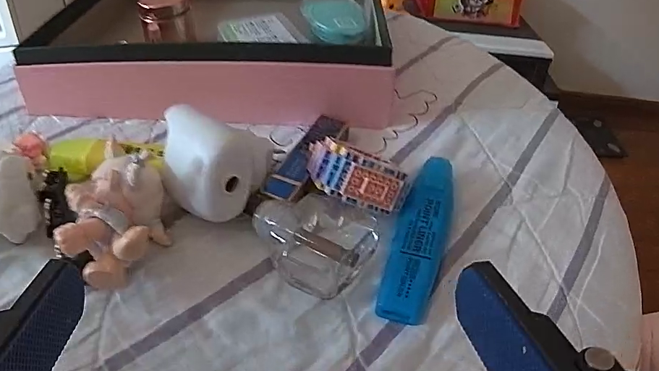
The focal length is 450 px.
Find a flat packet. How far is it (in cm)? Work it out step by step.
Location: (261, 27)
Endpoints: (218, 27), (294, 28)
Apparent size = √((294 - 218)² + (28 - 27)²) = 76 px
Real size ≈ 6.2 cm
Depth = focal length × real size / apparent size = 450 × 6.2 / 76 = 36.7 cm
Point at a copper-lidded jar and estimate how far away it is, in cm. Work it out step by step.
Location: (165, 13)
Endpoints: (140, 19), (190, 13)
Apparent size = √((190 - 140)² + (19 - 13)²) = 50 px
Real size ≈ 4.3 cm
Depth = focal length × real size / apparent size = 450 × 4.3 / 50 = 38.7 cm
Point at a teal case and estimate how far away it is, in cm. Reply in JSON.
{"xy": [333, 17], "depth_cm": 36.4}
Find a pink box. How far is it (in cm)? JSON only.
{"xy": [203, 84], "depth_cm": 29.6}
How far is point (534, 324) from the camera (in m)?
0.076
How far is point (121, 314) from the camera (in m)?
0.186
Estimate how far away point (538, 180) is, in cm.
23.9
